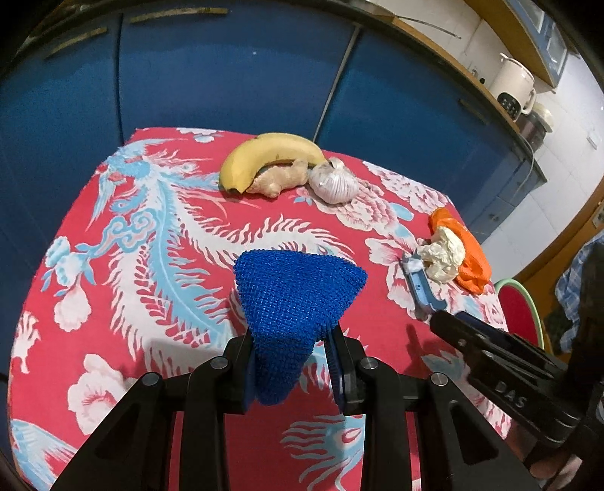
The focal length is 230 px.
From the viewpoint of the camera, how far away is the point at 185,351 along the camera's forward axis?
12.8 centimetres

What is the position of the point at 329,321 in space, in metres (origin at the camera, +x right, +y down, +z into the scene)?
(0.014, 0.027, 0.098)

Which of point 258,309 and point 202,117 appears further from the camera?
point 202,117

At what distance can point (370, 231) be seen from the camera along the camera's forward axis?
242mm

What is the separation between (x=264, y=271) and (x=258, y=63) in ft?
1.174

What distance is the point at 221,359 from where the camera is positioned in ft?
0.251

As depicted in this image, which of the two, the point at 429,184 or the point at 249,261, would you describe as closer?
the point at 249,261

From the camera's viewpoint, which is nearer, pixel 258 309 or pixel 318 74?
pixel 258 309

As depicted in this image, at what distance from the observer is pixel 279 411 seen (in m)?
0.122

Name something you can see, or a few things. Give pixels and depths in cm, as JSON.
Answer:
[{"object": "blue knit cloth", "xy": [296, 298], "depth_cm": 9.8}]

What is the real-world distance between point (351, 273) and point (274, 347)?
0.050m

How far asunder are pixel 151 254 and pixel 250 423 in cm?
14.2

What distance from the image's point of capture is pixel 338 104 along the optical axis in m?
0.361

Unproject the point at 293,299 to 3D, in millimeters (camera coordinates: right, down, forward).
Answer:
(-1, 17, 98)

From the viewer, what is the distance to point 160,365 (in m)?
0.116

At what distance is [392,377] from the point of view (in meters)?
0.067

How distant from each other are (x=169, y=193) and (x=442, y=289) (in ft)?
1.006

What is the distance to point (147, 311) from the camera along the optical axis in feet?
0.437
